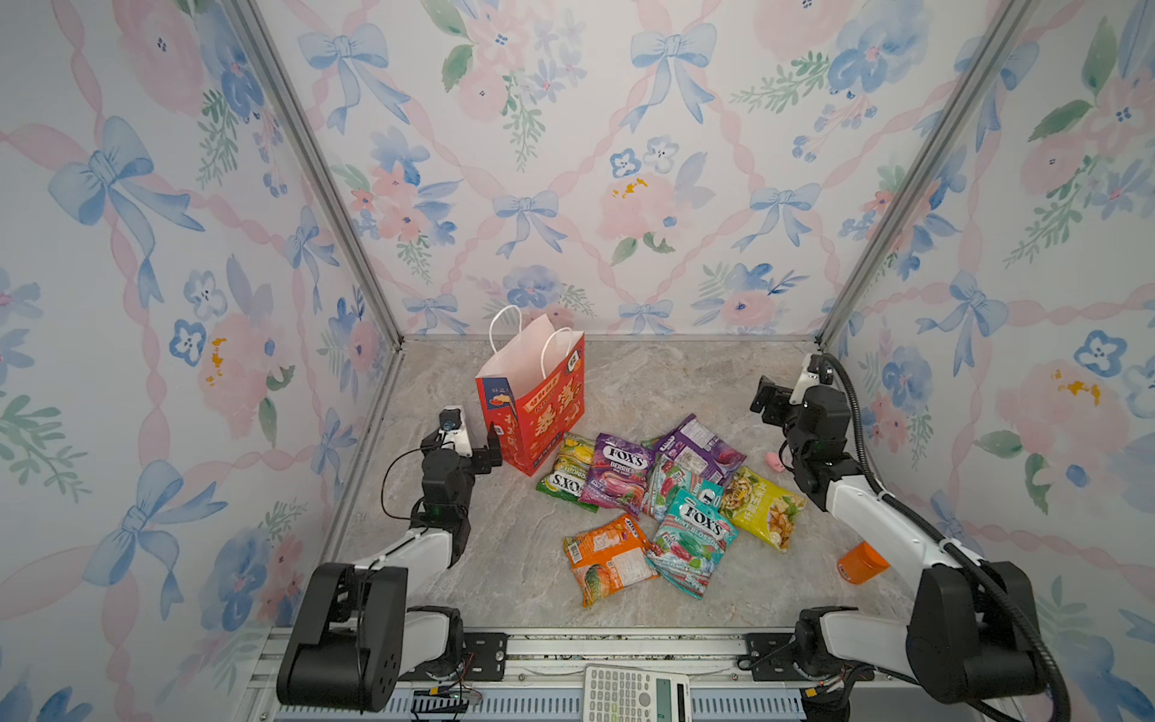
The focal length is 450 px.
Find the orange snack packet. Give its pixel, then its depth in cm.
(606, 558), 83.3 cm
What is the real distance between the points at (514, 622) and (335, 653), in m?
0.422
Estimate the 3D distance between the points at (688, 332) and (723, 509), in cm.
53.9
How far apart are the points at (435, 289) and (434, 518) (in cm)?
65.6
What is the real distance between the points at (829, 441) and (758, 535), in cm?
30.1
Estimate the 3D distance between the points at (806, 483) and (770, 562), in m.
0.300
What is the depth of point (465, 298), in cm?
117.2
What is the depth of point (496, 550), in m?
0.872
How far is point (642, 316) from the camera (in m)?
1.226
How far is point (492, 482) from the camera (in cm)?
96.4
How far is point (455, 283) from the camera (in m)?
1.138
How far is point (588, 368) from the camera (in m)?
1.167
